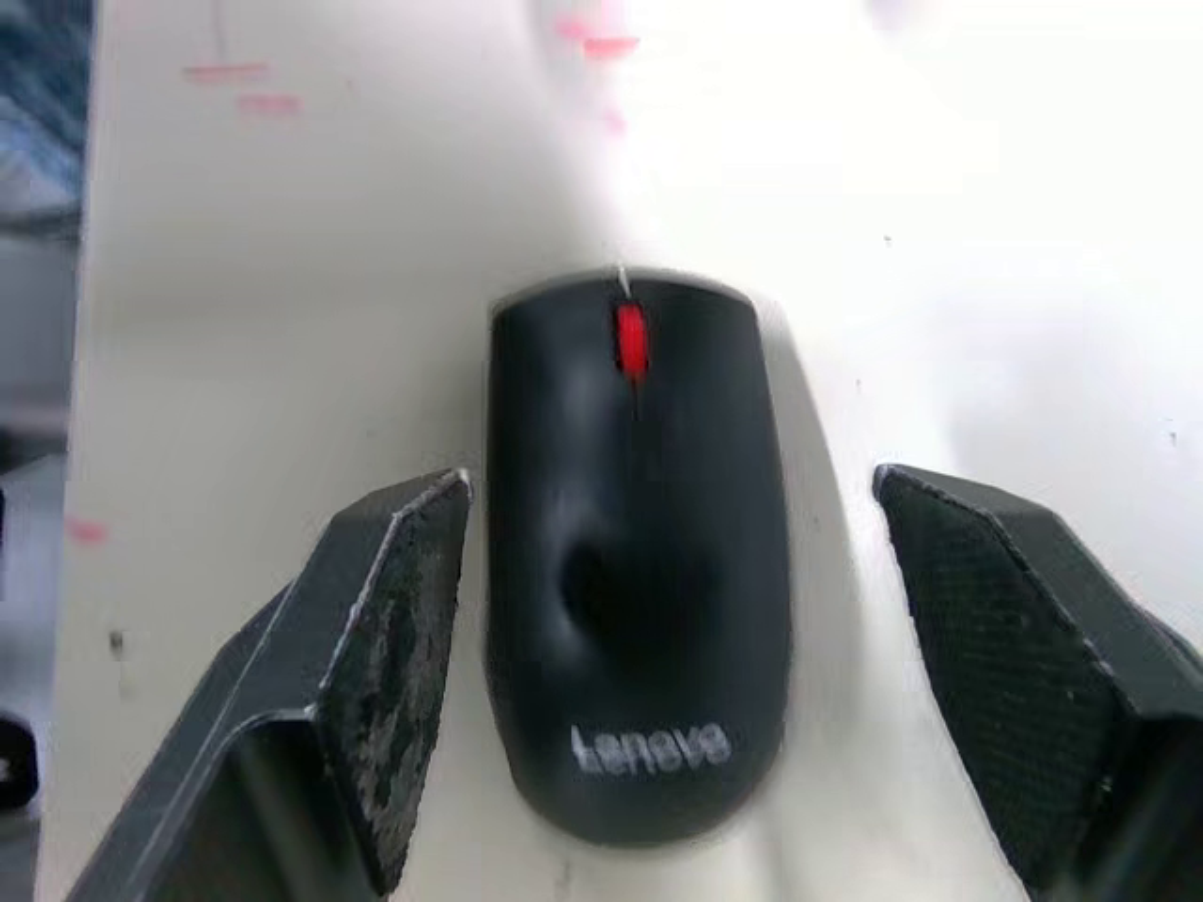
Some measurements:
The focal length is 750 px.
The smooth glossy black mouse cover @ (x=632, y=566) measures 59 millimetres across.
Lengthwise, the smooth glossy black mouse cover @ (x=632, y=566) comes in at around 105 millimetres.
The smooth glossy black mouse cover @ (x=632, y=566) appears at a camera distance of 132 millimetres.
